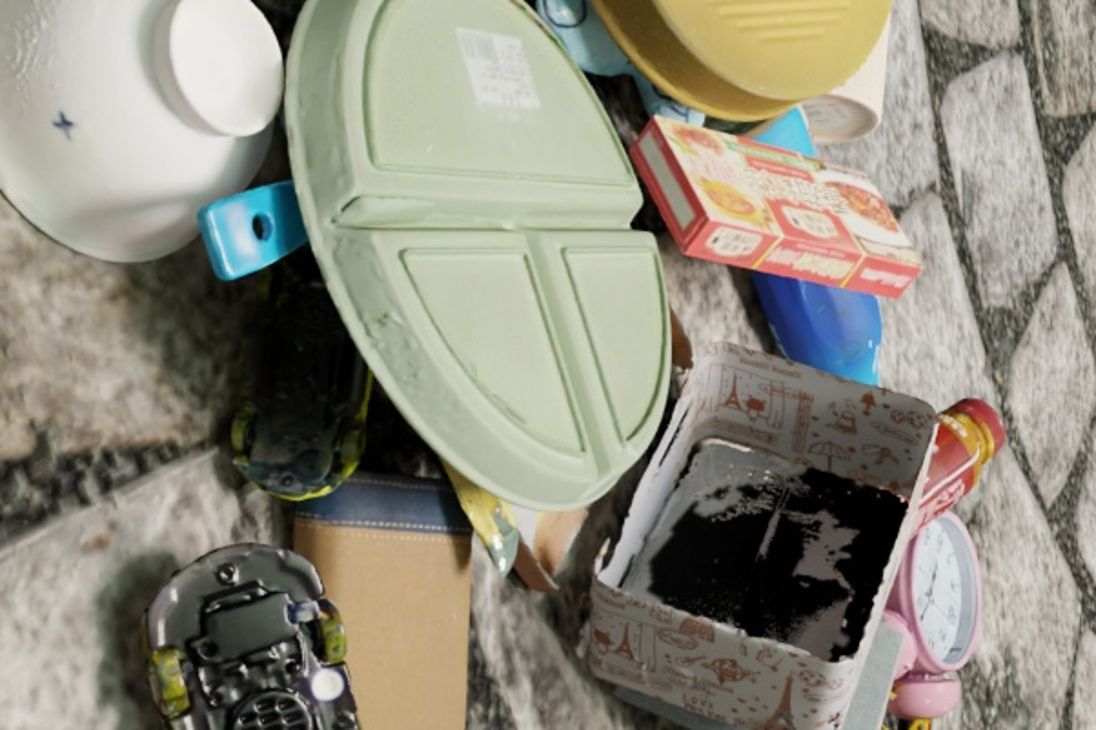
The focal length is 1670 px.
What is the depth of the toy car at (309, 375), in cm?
63.4
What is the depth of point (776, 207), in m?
0.830
